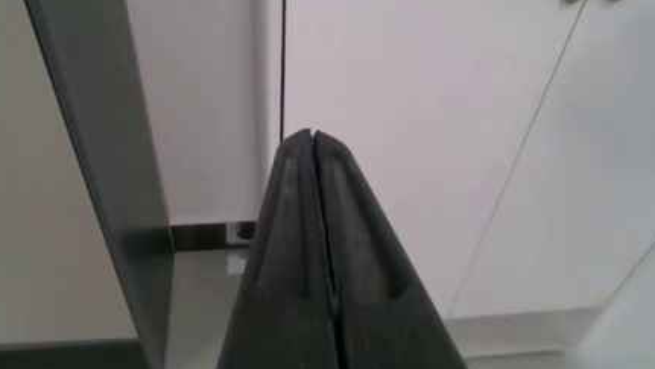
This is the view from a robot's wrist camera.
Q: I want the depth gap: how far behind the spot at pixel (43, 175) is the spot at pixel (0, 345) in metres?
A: Around 0.168 meters, I think.
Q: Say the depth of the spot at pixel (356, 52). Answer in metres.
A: Looks like 0.418 meters.
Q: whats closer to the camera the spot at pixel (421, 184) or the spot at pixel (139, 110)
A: The spot at pixel (421, 184) is the nearer one.
